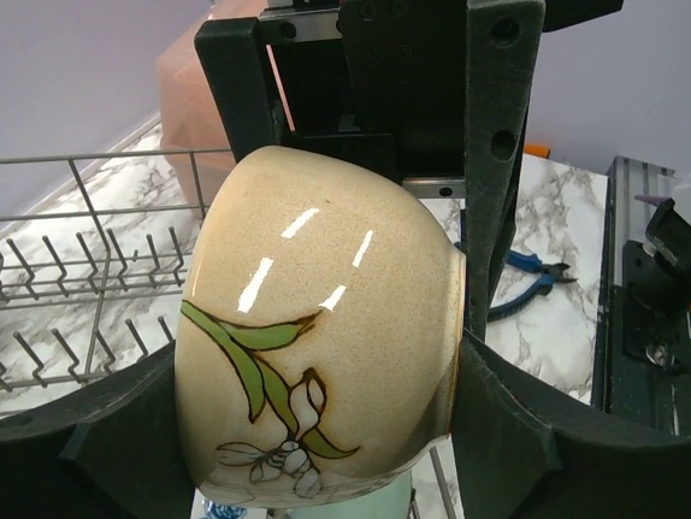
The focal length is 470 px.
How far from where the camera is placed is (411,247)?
12.1 cm

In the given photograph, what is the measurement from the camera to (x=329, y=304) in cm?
10.9

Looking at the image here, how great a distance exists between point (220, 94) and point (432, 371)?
117 mm

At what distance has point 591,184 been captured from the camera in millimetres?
739

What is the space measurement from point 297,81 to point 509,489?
138 mm

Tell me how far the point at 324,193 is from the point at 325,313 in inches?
1.27

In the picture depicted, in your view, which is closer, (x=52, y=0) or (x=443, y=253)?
(x=443, y=253)

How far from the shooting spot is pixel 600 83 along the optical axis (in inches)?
28.37

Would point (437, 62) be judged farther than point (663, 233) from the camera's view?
No

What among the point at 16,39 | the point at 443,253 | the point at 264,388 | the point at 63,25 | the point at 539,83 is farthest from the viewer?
the point at 539,83

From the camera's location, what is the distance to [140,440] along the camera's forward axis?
0.307 ft

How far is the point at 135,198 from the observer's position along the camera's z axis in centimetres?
65.2

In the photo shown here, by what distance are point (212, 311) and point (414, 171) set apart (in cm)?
10.3

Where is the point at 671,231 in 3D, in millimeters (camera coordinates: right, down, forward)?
(340, -29, 486)

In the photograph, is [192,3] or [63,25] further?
[192,3]

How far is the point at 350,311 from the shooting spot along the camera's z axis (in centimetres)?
10.9

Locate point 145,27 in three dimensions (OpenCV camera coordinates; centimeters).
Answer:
(-30.6, -35.4, 72.8)

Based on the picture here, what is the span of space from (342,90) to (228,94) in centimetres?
3.9

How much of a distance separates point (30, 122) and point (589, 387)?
73.1 cm

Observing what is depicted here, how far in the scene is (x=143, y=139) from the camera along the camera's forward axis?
2.465 ft

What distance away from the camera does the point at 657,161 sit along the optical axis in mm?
763

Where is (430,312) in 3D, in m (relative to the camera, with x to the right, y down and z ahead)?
(0.021, 0.013, 0.119)

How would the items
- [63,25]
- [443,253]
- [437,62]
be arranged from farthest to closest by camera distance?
1. [63,25]
2. [437,62]
3. [443,253]
